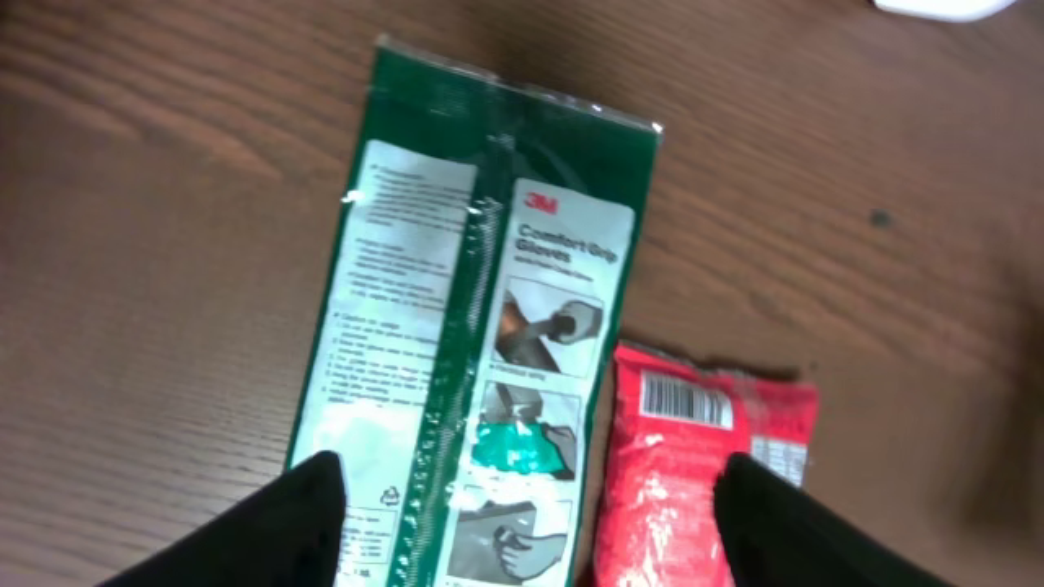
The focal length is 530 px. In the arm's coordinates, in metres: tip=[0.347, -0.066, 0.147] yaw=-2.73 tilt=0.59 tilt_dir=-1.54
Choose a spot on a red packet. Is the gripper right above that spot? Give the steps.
Red packet: pixel (697, 414)
Going straight down, the gripper lands at: (446, 397)
Offset right in the image ≈ 0.112 m
Offset up in the image ≈ -0.008 m
Image right, in the arm's axes = (cos(yaw), sin(yaw)) = (cos(-2.73), sin(-2.73)) = (-0.916, -0.400)
Image up, in the arm's axes = (-sin(yaw), cos(yaw)) = (0.400, -0.916)
Move = offset right × image right + offset up × image up = 0.112 × (-0.916, -0.400) + (-0.008) × (0.400, -0.916) = (-0.106, -0.037) m
New position = tip + move = (0.347, -0.066) + (-0.106, -0.037) = (0.241, -0.103) m
Distance to move = √((-0.106)² + (-0.037)²) = 0.112 m
Lined up (within 0.02 m)? 0.112 ≥ 0.02, so no
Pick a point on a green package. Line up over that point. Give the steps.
Green package: pixel (495, 198)
Going straight down, the gripper lands at: (446, 397)
Offset right in the image ≈ 0.020 m
Offset up in the image ≈ 0.089 m
Image right, in the arm's axes = (cos(yaw), sin(yaw)) = (cos(-2.73), sin(-2.73)) = (-0.916, -0.400)
Image up, in the arm's axes = (-sin(yaw), cos(yaw)) = (0.400, -0.916)
Move = offset right × image right + offset up × image up = 0.020 × (-0.916, -0.400) + 0.089 × (0.400, -0.916) = (0.017, -0.090) m
New position = tip + move = (0.347, -0.066) + (0.017, -0.090) = (0.364, -0.156) m
Distance to move = √(0.017² + (-0.090)²) = 0.092 m
Lined up already (within 0.02 m)? 0.092 ≥ 0.02, so no
